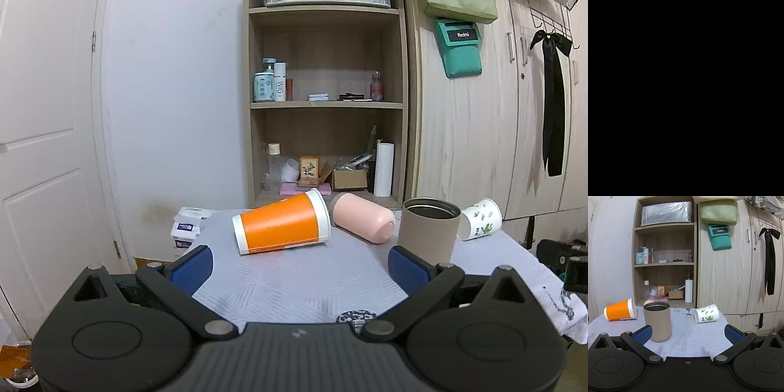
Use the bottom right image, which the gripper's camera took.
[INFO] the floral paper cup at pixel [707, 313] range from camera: 404 millimeters
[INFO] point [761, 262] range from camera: 679 millimeters
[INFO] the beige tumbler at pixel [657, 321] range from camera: 280 millimeters
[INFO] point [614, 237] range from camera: 1032 millimeters
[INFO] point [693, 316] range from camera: 472 millimeters
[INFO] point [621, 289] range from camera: 1195 millimeters
